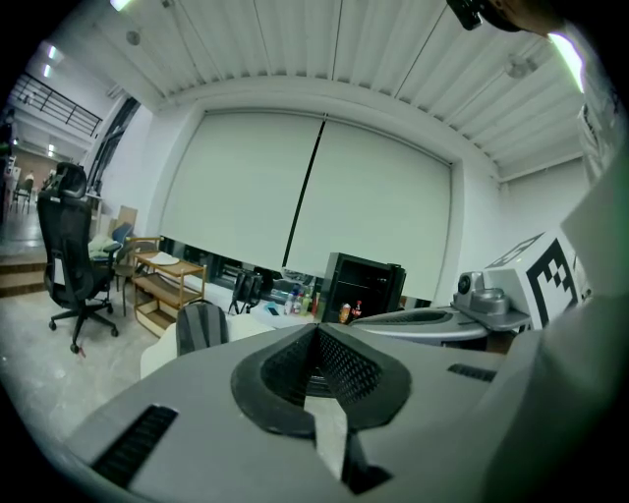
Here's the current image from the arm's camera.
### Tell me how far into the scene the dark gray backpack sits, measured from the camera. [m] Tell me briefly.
Somewhere near 0.618 metres.

